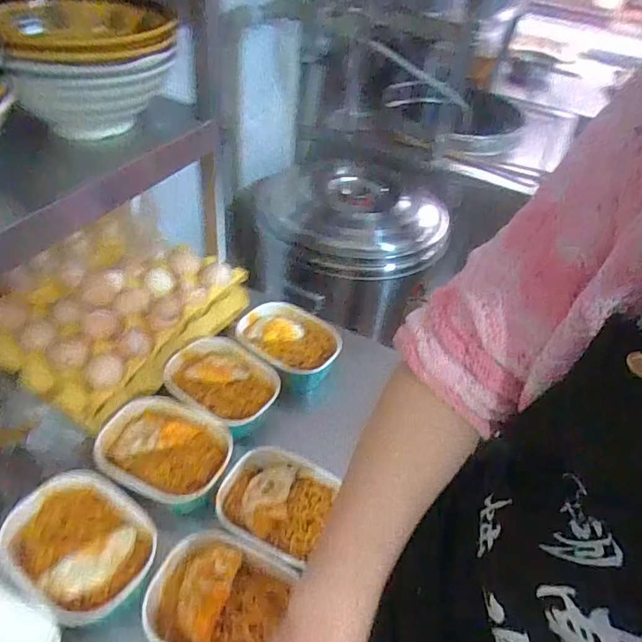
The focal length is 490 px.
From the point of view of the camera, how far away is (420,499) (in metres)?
0.329

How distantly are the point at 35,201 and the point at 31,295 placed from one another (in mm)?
122

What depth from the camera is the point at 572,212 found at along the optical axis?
0.247 meters

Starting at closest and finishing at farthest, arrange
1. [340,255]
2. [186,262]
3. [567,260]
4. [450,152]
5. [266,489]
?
[567,260] < [266,489] < [186,262] < [340,255] < [450,152]

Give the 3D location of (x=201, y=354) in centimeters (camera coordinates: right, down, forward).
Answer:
(-15.1, 4.3, 61.2)

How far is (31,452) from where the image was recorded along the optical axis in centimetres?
53.2

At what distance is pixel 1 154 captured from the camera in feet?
1.581

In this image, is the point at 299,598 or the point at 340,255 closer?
the point at 299,598

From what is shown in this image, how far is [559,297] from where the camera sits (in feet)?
0.852

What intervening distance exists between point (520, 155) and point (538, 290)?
1.128m

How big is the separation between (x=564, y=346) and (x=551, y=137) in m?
1.226

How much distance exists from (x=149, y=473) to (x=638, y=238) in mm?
462

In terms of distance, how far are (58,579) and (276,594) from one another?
0.186 metres

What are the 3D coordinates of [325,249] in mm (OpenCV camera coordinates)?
(7, -135, 918)

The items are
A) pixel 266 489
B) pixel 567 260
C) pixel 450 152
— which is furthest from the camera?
pixel 450 152

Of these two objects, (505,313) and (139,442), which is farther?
(139,442)

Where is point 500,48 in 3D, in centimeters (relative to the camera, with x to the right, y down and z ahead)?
(58.7, -89.2, 161.3)

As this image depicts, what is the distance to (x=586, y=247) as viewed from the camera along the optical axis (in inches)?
9.41

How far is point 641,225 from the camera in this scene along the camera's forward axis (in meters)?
0.210

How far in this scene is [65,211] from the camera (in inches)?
22.88

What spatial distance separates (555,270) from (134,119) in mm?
450

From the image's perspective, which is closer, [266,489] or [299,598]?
[299,598]

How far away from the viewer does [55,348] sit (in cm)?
53.4
